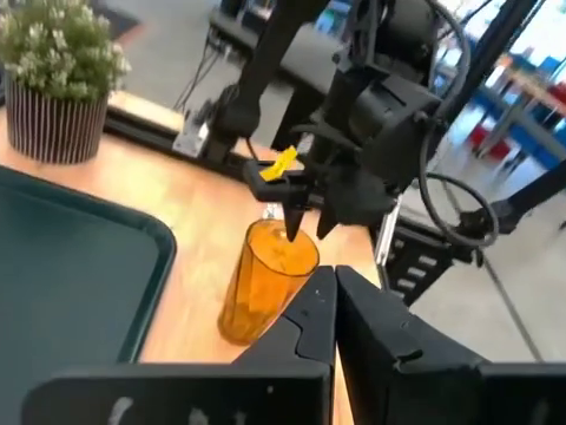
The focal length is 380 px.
The point at x=73, y=341 appears at a camera distance of 41.7 cm.
The point at x=315, y=303 appears at a camera distance of 7.6 cm.
The point at x=146, y=195 appears at a camera distance of 63.9 cm.
The point at x=349, y=112 appears at a camera distance of 35.2 cm.
The point at x=153, y=34 appears at a camera distance of 348.0 cm.
The point at x=384, y=354 appears at a camera distance of 5.9 cm.
The estimated distance from the point at x=315, y=303 to the point at x=498, y=124 is 545.8 cm.
By my estimate, the point at x=498, y=124 is 468.0 cm from the camera.
